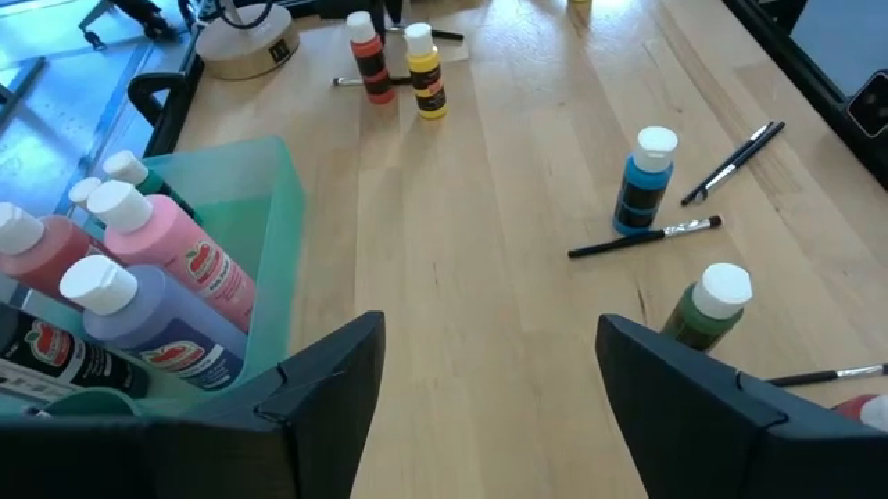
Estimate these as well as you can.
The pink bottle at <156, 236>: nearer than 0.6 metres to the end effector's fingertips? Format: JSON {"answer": true}
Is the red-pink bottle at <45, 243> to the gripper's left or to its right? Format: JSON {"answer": "left"}
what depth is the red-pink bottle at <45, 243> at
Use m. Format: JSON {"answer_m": 0.29}
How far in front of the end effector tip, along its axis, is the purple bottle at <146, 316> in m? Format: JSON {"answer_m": 0.13}
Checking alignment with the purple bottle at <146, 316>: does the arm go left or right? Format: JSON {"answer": "left"}
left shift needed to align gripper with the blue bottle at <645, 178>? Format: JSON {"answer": false}
